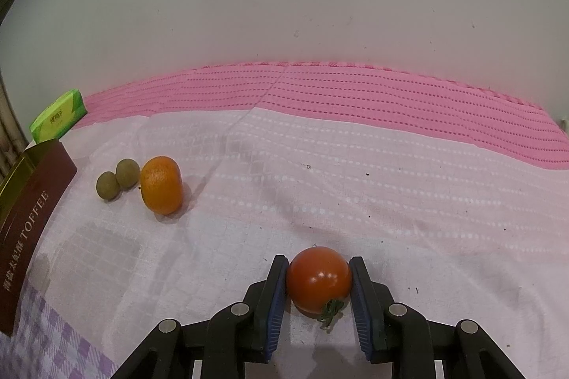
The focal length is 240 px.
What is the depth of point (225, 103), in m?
0.25
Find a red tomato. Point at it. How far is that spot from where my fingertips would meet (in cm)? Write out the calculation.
Where the fingertips would meet: at (318, 266), depth ~ 12.9 cm
Red tomato: at (318, 279), depth ~ 9.8 cm
Forward = object depth - fingertip depth = 9.8 - 12.9 = -3.1 cm
Right of the fingertips ~ 0.0 cm
Down from the fingertips ~ -0.3 cm
Total distance = sqrt(forward**2 + right**2 + down**2) = sqrt((-3.1)**2 + 0.0**2 + (-0.3)**2) = 3.1 cm
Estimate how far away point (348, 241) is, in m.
0.14
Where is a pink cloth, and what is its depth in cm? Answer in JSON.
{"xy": [335, 99], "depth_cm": 24.7}
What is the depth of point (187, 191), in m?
0.16
